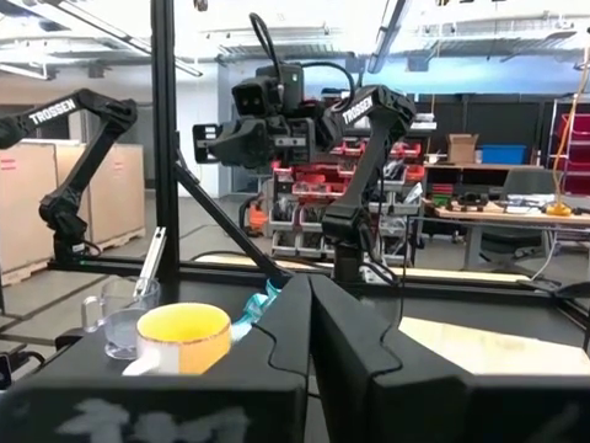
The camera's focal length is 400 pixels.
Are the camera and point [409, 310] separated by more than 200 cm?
no

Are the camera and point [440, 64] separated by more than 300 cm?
yes

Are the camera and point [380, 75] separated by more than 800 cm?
no

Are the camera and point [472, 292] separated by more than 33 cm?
yes

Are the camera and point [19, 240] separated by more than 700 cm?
no

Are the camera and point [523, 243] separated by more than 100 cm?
yes

